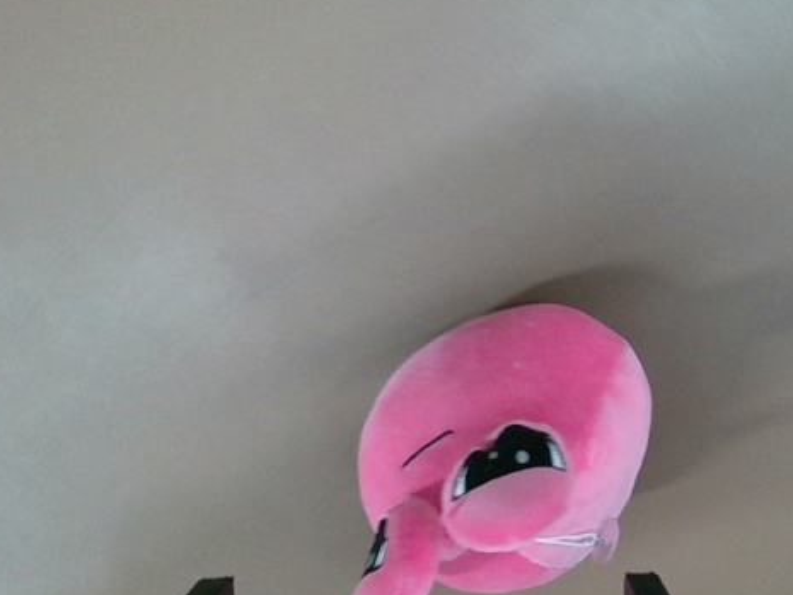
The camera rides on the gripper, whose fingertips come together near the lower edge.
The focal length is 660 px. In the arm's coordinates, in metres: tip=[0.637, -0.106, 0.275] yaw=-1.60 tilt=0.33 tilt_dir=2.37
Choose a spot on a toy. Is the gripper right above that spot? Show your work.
Toy: at (505, 462)
Going straight down, the gripper lands at: (541, 312)
Error right in the image ~ -0.004 m
Error up in the image ~ -0.038 m
Image right, in the arm's axes = (cos(yaw), sin(yaw)) = (cos(-1.60), sin(-1.60)) = (-0.029, -1.000)
Image up, in the arm's axes = (-sin(yaw), cos(yaw)) = (1.000, -0.029)
Move = error right * image right + error up * image up = -0.004 * (-0.029, -1.000) + (-0.038) * (1.000, -0.029) = (-0.038, 0.005) m
Target = tip + move = (0.637, -0.106) + (-0.038, 0.005) = (0.599, -0.101) m
Length of the move = sqrt((-0.038)**2 + 0.005**2) = 0.038 m
Lined up (within 0.02 m)? 0.038 >= 0.02, so no
